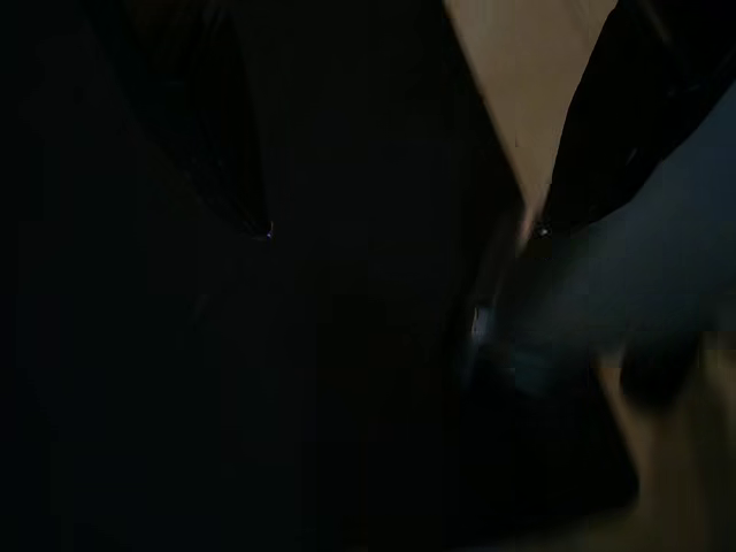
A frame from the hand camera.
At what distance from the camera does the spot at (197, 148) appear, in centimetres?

I'd say 8 centimetres.

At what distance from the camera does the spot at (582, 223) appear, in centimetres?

I'd say 10 centimetres.

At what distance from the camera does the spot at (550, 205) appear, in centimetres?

I'd say 11 centimetres.

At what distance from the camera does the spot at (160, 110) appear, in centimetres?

I'd say 7 centimetres.

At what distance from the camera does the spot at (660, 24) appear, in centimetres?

I'd say 7 centimetres.

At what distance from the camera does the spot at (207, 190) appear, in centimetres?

I'd say 9 centimetres.

